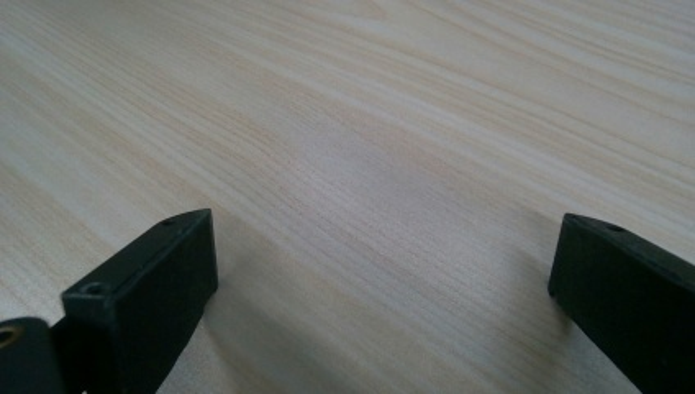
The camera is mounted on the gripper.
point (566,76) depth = 5 inches
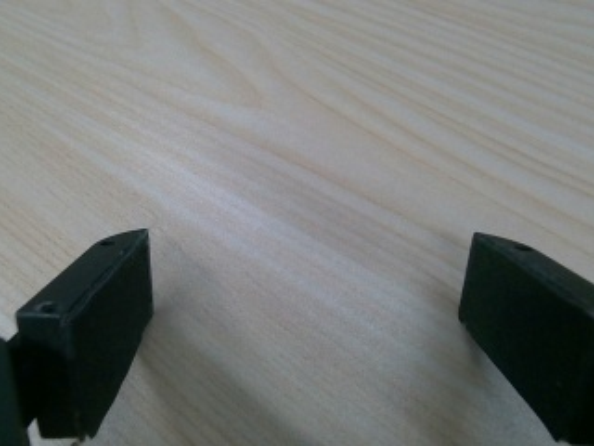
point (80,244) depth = 4 inches
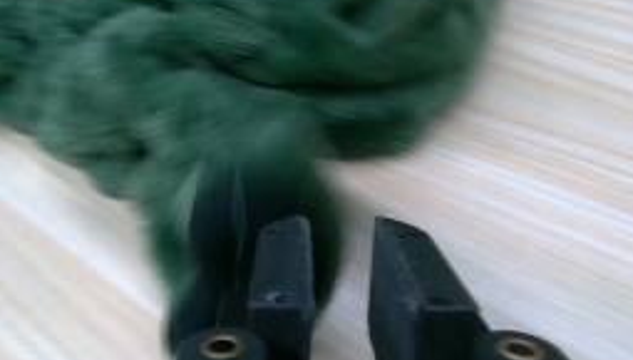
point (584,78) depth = 8 inches
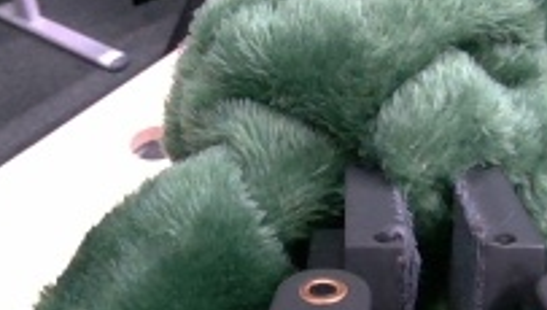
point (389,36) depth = 4 inches
